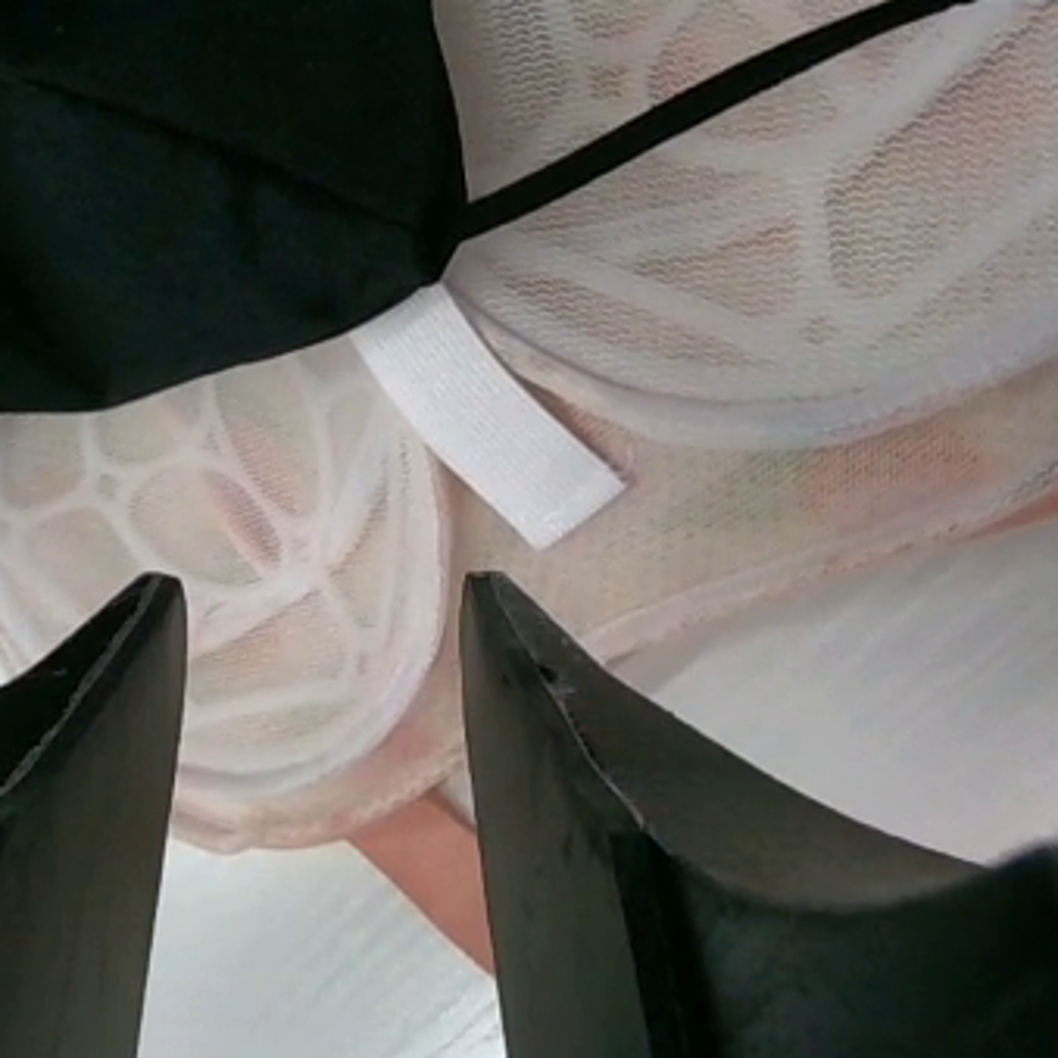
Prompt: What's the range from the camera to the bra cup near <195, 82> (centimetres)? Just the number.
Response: 19.7

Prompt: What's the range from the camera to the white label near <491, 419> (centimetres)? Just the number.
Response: 20.6

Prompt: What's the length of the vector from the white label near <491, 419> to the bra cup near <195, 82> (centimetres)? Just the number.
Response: 7.3

